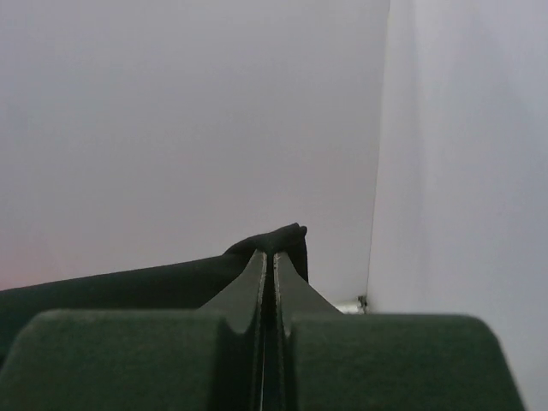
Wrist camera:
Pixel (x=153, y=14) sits 25 in from the camera.
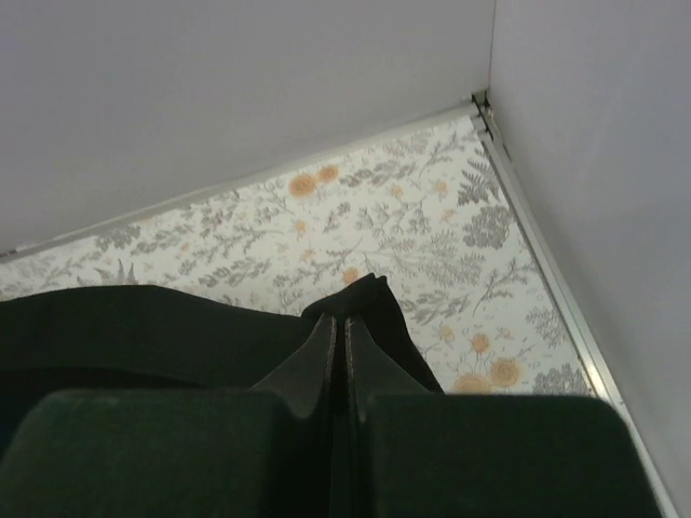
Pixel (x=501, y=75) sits 21 in from the camera.
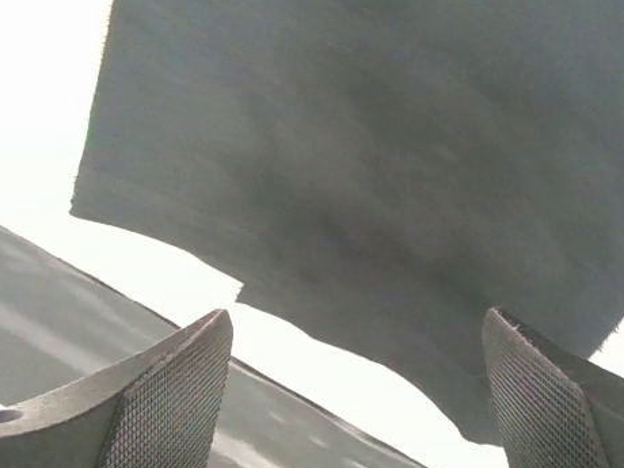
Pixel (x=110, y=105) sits 9 in from the camera.
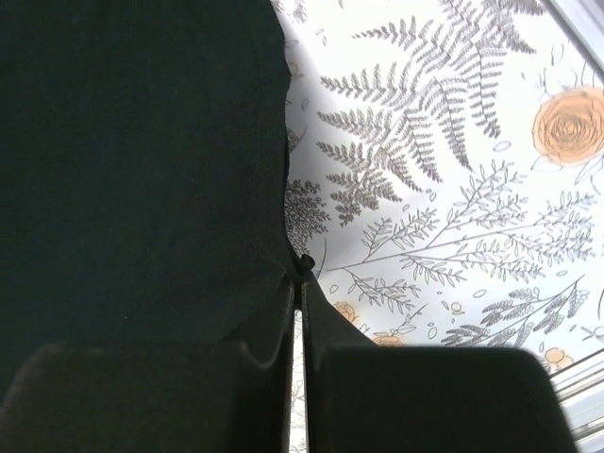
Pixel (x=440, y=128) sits 8 in from the camera.
